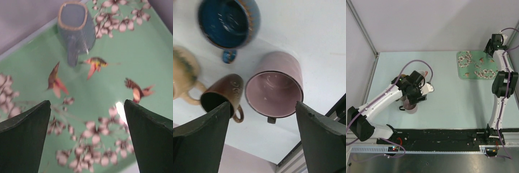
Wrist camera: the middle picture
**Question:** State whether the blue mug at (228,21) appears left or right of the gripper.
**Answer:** left

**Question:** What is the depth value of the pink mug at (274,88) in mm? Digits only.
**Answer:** 282

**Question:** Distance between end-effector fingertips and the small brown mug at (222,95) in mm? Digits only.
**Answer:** 108

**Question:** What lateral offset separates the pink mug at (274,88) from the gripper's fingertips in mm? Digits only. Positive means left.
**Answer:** -22

